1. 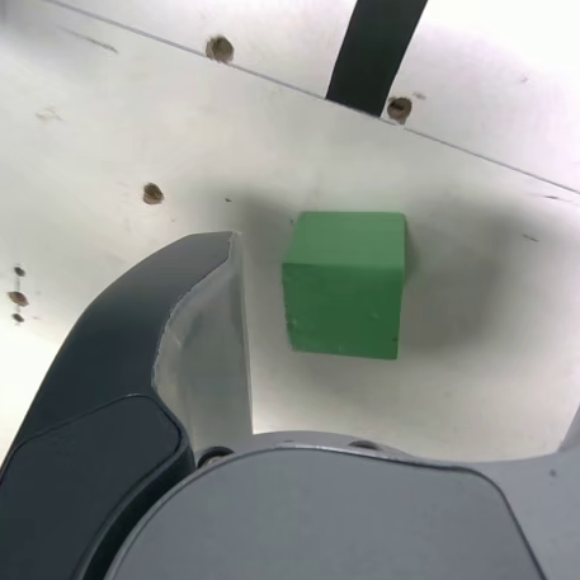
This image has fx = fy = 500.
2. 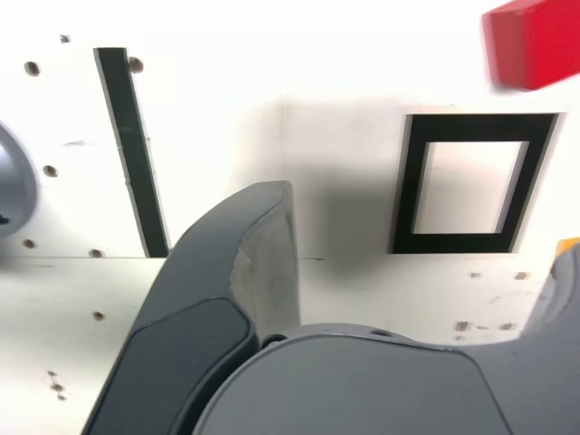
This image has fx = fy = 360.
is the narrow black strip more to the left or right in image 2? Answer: left
